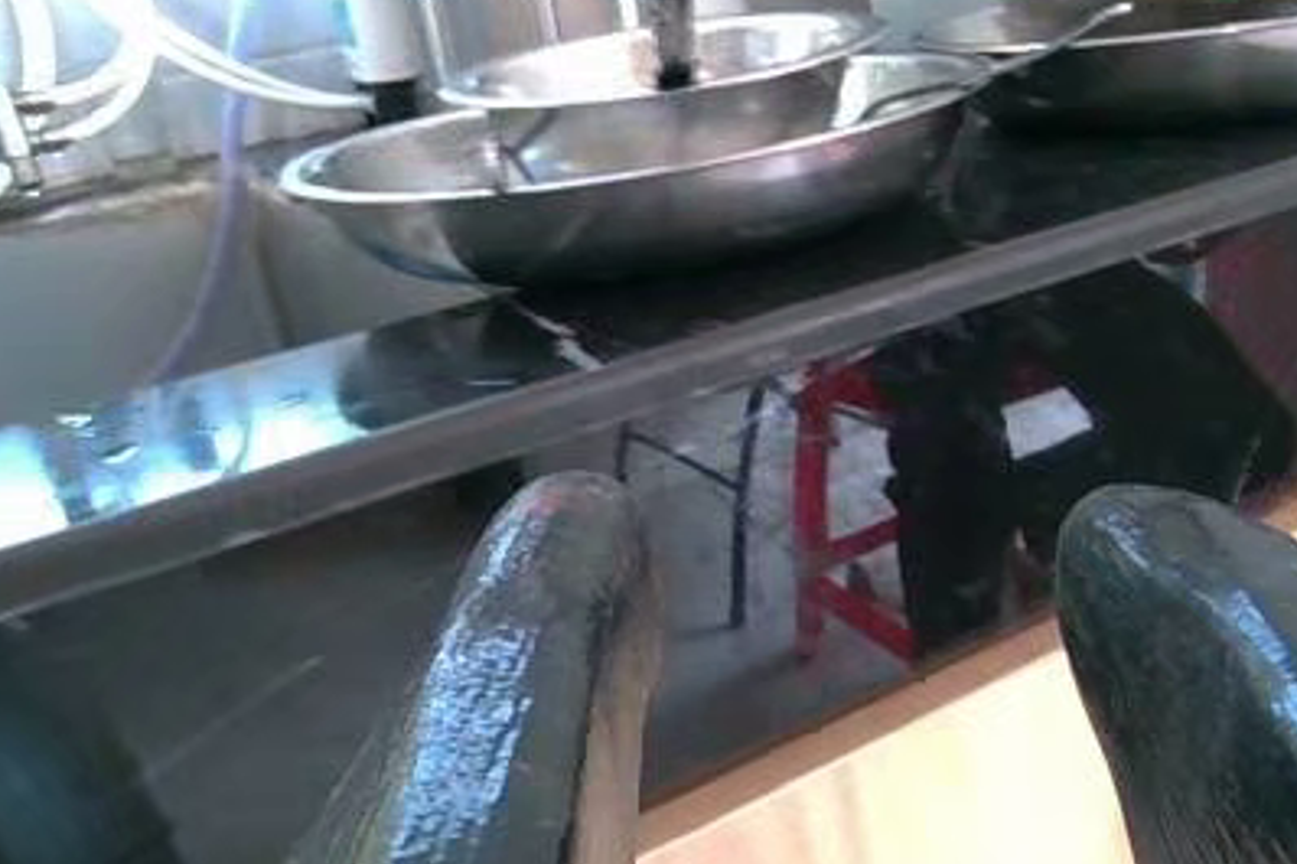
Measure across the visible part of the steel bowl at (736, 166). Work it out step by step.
Actual size: about 15.6 cm
Edge pixels: (336, 222), (953, 136)
Size in the image = sqrt((953 - 336)^2 + (222 - 136)^2) = 623 px
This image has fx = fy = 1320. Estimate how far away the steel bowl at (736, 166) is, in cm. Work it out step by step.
Distance from the camera = focal length * actual size / size in the image = 1320 * 15.6 / 623 = 33.1 cm
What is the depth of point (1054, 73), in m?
0.407
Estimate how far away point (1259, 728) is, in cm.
6.7
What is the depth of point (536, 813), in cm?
6.1
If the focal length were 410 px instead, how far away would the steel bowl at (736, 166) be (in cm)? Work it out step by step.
Distance from the camera = focal length * actual size / size in the image = 410 * 15.6 / 623 = 10.3 cm
